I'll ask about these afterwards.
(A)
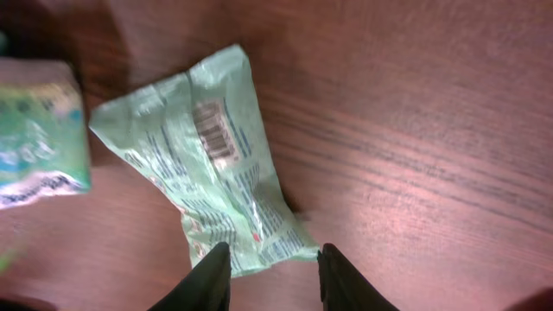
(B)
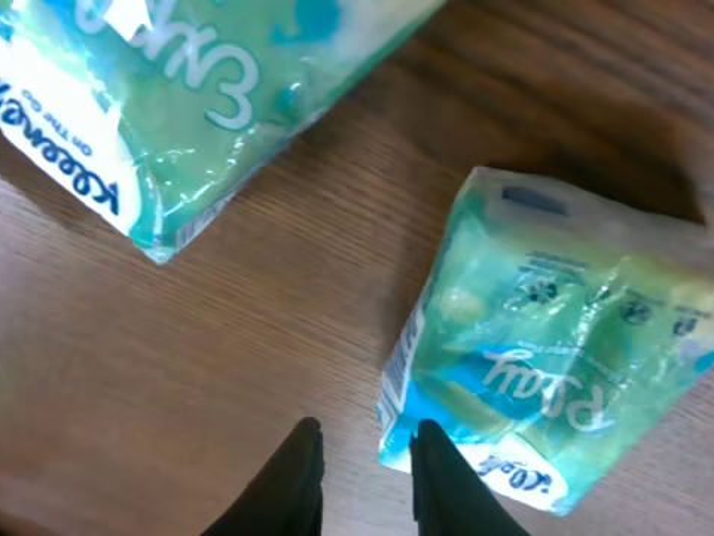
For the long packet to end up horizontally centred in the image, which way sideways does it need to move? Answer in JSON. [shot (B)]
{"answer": "left"}

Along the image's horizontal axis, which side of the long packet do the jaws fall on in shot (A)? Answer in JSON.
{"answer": "right"}

